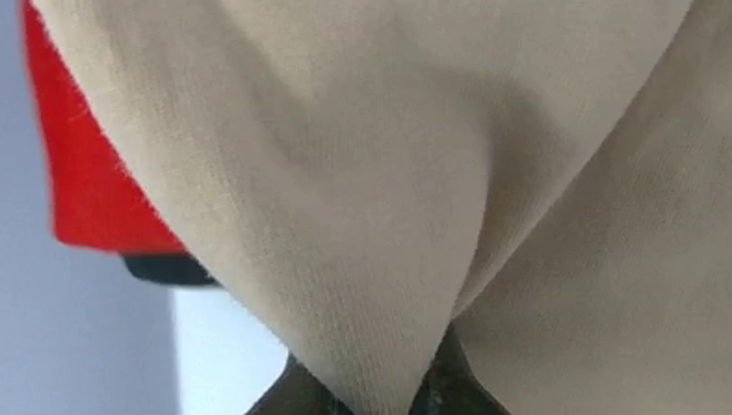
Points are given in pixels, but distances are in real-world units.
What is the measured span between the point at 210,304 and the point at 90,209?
0.105 meters

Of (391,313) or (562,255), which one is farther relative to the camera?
(562,255)

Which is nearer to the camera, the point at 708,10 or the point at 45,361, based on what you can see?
the point at 708,10

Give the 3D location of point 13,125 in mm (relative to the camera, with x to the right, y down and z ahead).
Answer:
(-201, -46, 467)

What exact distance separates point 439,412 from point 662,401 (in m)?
0.120

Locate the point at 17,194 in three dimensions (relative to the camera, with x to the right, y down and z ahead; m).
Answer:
(-0.200, -0.007, 0.468)

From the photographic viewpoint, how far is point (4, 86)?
464 millimetres

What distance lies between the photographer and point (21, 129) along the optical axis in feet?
1.541

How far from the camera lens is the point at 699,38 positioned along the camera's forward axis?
0.569 ft

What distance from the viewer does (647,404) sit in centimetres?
19.2

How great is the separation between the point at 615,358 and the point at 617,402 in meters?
0.011

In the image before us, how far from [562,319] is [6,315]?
37.4cm

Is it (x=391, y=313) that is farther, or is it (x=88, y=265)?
(x=88, y=265)

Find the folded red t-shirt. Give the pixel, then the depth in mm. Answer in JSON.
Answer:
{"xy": [82, 166], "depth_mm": 356}

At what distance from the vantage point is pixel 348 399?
9.7 cm

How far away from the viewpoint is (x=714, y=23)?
0.173 meters

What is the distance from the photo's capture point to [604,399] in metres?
0.193

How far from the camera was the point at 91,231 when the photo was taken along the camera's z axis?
0.361m
